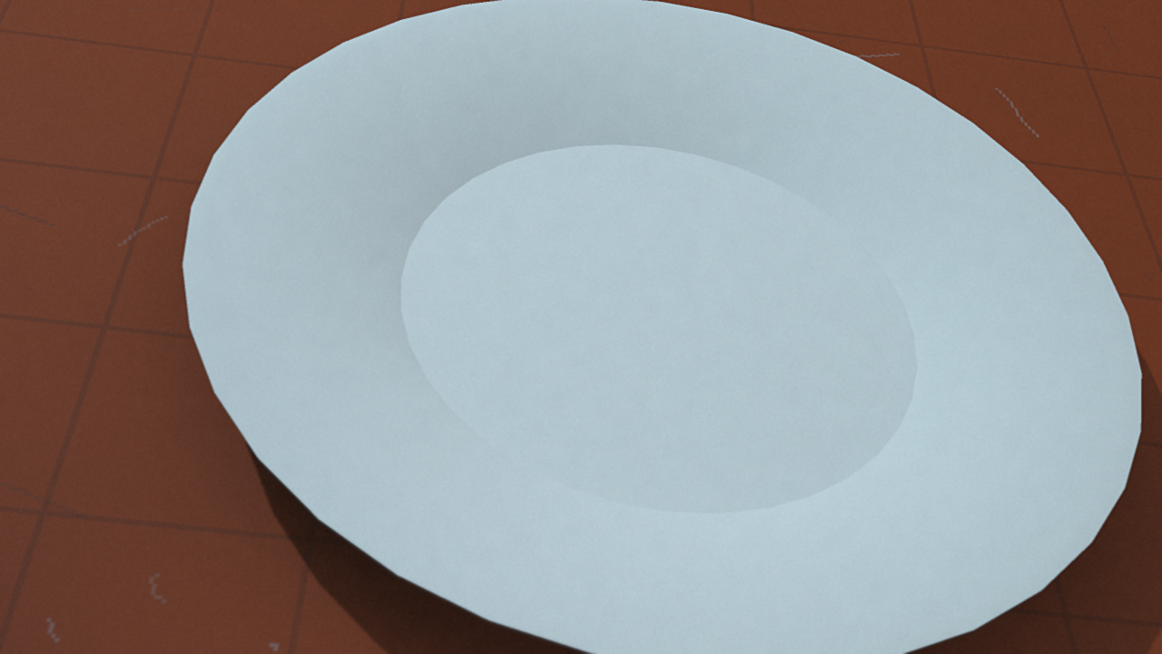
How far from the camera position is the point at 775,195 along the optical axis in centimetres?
30.2

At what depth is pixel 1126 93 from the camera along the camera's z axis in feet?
1.163

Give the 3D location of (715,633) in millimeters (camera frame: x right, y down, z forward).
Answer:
(19, 42, 215)

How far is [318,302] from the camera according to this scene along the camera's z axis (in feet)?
0.832

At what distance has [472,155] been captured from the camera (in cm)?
29.4

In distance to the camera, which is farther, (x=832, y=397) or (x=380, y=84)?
(x=380, y=84)

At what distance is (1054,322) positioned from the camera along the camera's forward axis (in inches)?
10.80

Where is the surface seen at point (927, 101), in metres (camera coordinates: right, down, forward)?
(0.070, -0.045, 0.314)

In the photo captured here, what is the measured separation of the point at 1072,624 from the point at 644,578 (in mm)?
71

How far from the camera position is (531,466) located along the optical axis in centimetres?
24.4

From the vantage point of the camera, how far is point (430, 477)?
9.08 inches

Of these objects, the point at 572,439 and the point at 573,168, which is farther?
the point at 573,168

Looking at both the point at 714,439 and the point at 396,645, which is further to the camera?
the point at 714,439

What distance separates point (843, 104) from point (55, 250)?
0.502 feet

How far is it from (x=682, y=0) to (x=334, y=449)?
167mm

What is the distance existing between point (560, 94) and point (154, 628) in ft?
0.447

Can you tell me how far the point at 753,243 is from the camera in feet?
0.954
